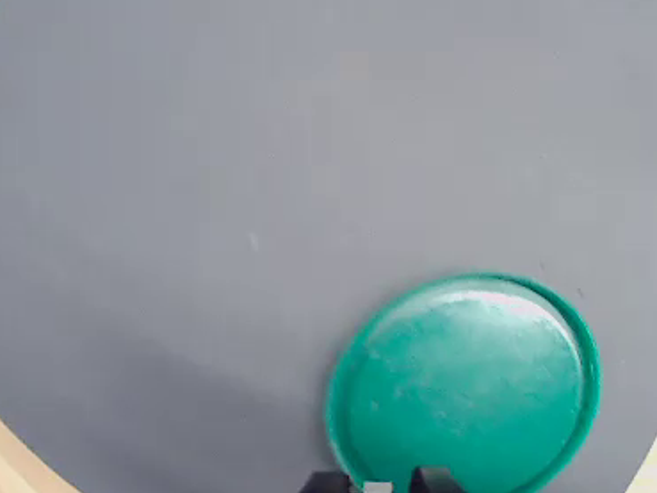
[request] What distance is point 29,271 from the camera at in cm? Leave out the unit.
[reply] 15.9
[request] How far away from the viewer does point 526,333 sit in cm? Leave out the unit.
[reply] 13.8
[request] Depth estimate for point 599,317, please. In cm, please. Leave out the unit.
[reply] 14.0
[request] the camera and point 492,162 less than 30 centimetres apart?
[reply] yep
